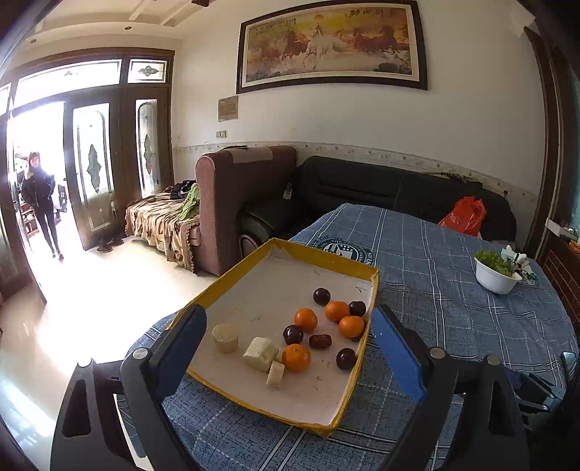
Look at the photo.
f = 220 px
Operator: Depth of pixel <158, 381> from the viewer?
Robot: ~5.8 cm
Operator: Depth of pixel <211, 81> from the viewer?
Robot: ~207.9 cm
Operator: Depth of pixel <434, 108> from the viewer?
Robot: ~122.9 cm
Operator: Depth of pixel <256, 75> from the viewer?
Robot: ~181.2 cm
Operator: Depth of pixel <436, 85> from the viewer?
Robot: ~112.6 cm
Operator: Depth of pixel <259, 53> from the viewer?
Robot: ~167.5 cm
